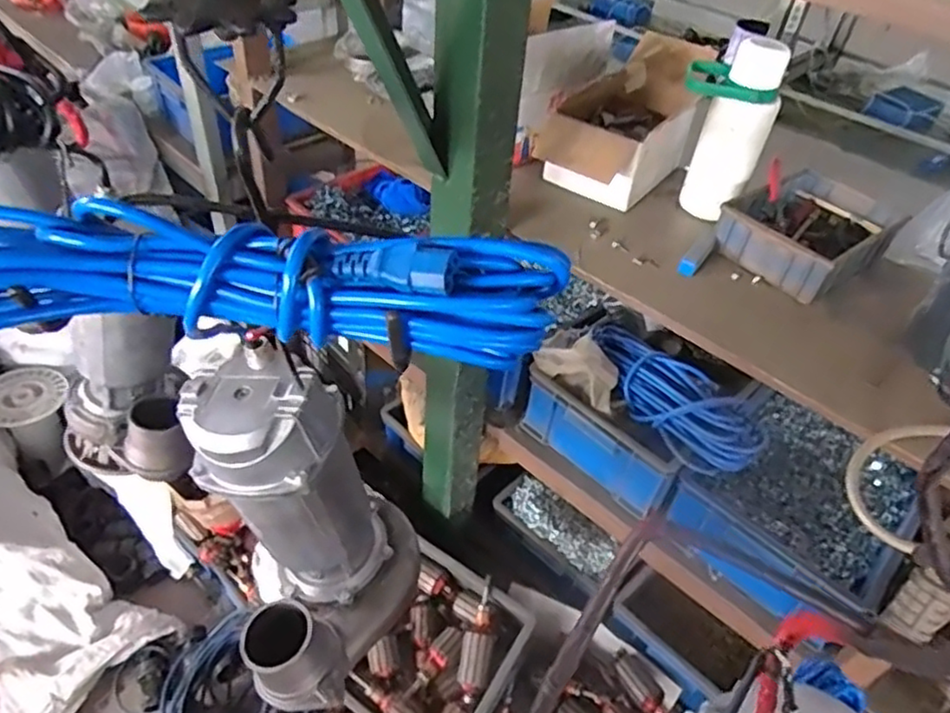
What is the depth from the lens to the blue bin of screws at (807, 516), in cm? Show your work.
Edge pixels: (684, 473), (888, 589)
Actual size across the line of sight ≈ 38.0 cm
Size in the image = sqrt((888 - 684)^2 + (589 - 473)^2) = 235 px
Focal length ≈ 660 px
Distance from the camera = focal length * actual size / size in the image = 660 * 38.0 / 235 = 106.7 cm
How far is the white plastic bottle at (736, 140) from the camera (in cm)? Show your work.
Edge pixels: (749, 36), (714, 222)
Actual size across the line of sight ≈ 28.2 cm
Size in the image = sqrt((749 - 714)^2 + (222 - 36)^2) = 189 px
Distance from the camera = focal length * actual size / size in the image = 660 * 28.2 / 189 = 98.5 cm
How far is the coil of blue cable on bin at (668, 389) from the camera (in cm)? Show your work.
Edge pixels: (592, 329), (751, 464)
Actual size across the line of sight ≈ 34.1 cm
Size in the image = sqrt((751 - 592)^2 + (464 - 329)^2) = 209 px
Distance from the camera = focal length * actual size / size in the image = 660 * 34.1 / 209 = 107.7 cm
